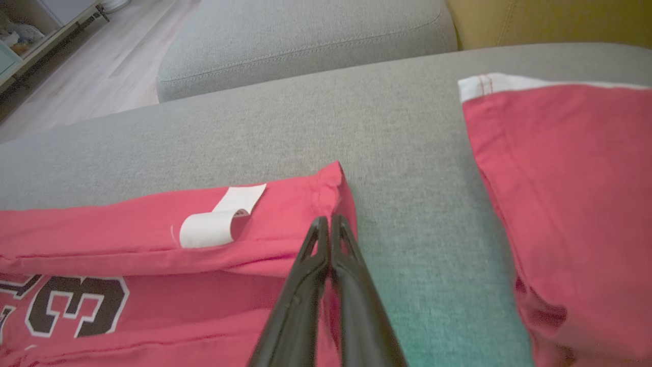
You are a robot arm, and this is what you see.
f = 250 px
The camera is separated from point (415, 71) by 24.7 centimetres.
From point (56, 64) to point (201, 22) it is 243.3 centimetres.
The 3D distance between point (147, 75) and point (107, 135) comes to 136.9 centimetres.
